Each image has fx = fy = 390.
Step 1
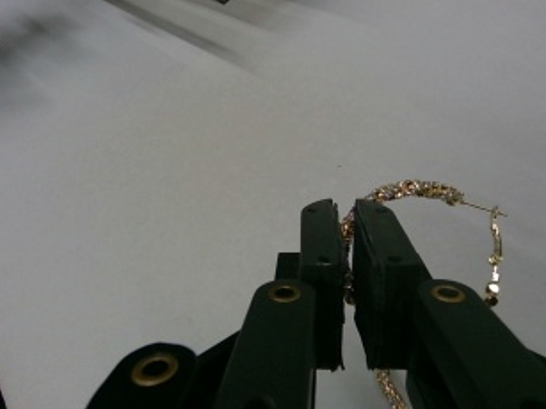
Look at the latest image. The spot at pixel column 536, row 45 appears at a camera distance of 183 millimeters.
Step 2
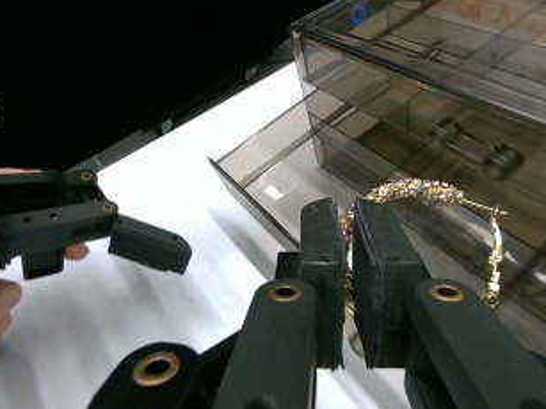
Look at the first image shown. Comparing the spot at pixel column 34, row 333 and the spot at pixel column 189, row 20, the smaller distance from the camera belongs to the spot at pixel column 34, row 333.
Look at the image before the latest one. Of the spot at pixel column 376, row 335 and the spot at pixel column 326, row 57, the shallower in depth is the spot at pixel column 376, row 335.
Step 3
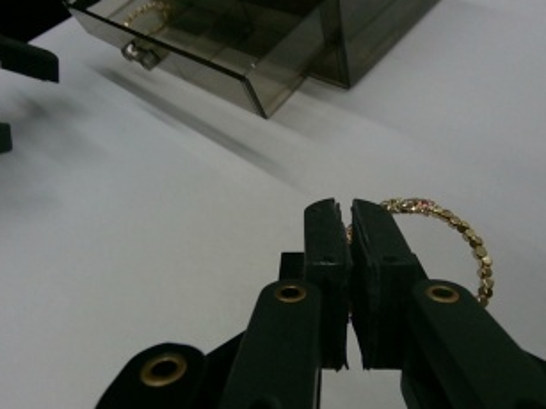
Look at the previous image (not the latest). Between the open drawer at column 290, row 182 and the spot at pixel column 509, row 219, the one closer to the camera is the spot at pixel column 509, row 219.
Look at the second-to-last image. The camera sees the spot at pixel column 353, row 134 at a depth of 213 millimeters.
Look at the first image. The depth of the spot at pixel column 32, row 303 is 198 millimeters.
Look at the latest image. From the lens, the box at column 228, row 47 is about 325 millimeters away.
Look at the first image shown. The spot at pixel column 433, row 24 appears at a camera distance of 216 millimeters.
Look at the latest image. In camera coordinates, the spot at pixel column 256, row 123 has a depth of 273 millimeters.
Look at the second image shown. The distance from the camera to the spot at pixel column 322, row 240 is 85 millimeters.
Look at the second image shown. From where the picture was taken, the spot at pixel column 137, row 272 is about 261 millimeters away.
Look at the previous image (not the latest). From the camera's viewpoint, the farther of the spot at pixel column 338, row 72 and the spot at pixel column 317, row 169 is the spot at pixel column 317, row 169.
